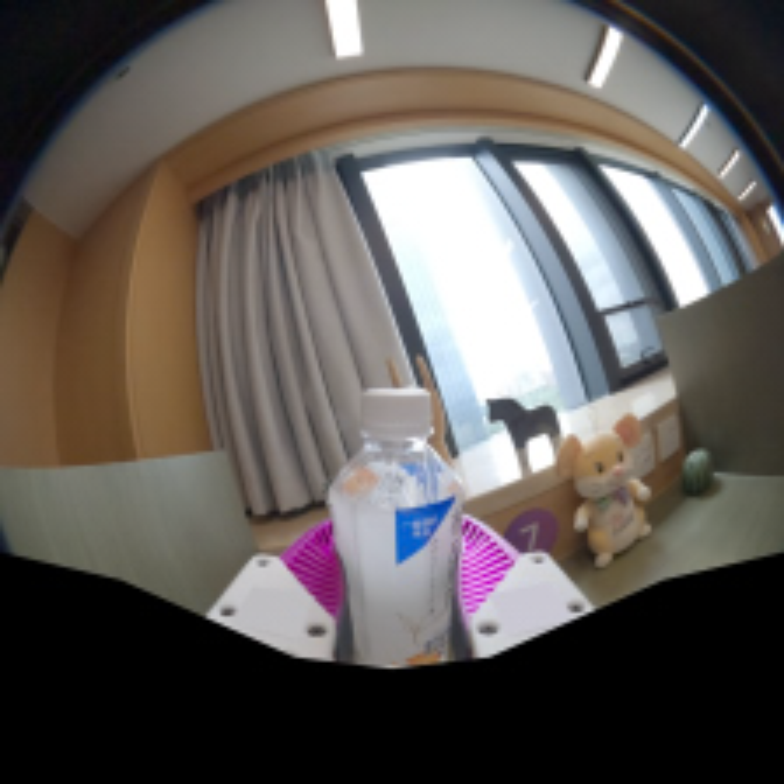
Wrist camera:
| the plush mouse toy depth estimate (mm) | 389 |
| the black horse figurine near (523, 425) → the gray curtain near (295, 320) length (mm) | 657 |
